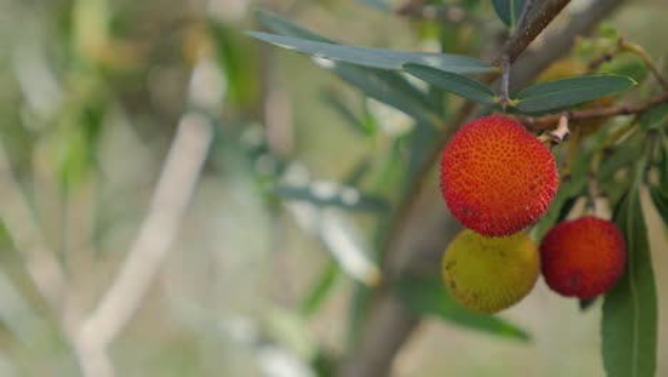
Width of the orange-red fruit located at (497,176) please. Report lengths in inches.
0.8 inches

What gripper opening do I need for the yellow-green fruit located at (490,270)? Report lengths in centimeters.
1.9 centimeters

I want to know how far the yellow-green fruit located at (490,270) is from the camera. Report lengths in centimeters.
24.8 centimeters

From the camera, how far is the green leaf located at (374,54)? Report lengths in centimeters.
22.1 centimeters

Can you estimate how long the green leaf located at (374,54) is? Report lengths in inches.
1.7 inches

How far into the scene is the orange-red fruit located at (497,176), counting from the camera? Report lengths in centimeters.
21.8 centimeters

